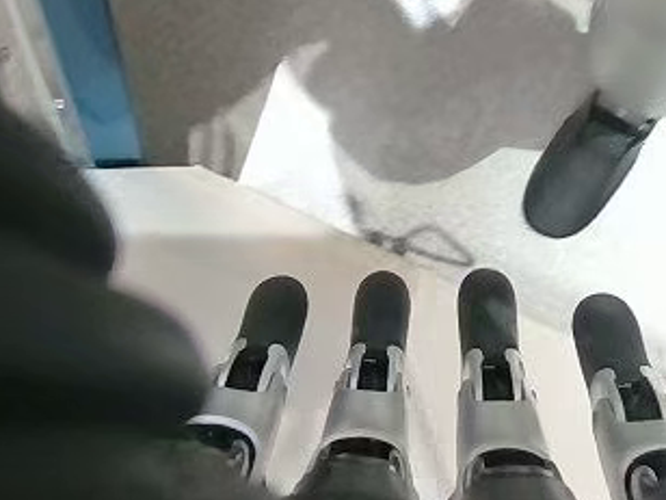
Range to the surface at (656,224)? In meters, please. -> Around 0.534 m.
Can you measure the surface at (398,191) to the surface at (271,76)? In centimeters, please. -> Around 15.7 cm.
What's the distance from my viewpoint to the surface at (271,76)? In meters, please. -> Around 0.630 m.
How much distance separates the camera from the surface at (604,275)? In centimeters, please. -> Around 55.5 cm.
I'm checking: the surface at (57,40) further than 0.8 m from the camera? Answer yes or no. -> No.
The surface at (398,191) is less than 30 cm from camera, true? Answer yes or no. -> No.
